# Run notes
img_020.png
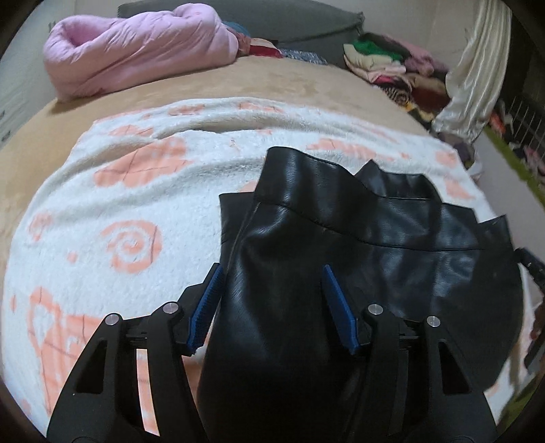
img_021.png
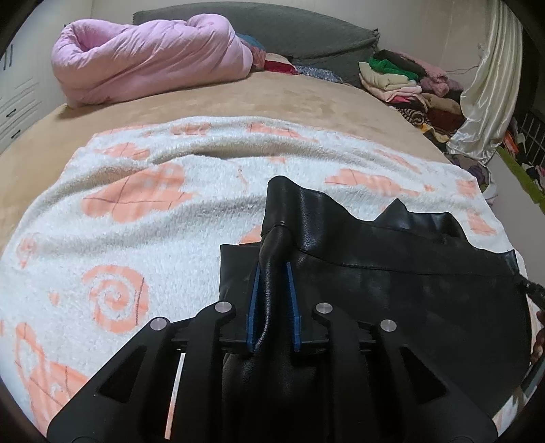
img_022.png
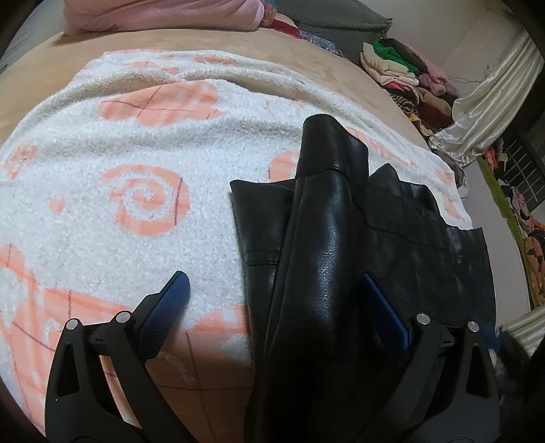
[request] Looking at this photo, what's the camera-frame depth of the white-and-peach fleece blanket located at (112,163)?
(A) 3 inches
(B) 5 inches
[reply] (B)
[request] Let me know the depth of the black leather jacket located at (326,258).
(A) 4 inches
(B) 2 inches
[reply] (A)
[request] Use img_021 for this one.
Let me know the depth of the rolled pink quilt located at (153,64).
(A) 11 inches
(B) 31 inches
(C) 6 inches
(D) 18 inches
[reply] (D)
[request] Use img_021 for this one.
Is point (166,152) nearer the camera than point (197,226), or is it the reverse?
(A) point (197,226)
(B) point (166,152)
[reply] (A)
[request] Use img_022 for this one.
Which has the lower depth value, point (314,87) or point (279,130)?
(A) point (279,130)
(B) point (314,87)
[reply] (A)
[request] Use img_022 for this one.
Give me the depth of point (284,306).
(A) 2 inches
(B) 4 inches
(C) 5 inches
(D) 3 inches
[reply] (B)
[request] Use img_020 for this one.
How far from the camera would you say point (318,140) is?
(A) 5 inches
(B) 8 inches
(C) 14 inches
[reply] (C)
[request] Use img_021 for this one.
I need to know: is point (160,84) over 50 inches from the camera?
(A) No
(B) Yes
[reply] (A)
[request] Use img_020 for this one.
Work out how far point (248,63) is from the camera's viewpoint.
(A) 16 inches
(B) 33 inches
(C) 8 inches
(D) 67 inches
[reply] (B)
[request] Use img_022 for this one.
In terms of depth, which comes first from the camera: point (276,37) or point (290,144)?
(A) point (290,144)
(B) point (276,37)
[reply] (A)
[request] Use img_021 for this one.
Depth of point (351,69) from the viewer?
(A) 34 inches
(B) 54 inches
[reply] (B)
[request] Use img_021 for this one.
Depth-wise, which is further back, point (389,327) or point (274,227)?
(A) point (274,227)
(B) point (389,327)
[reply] (A)
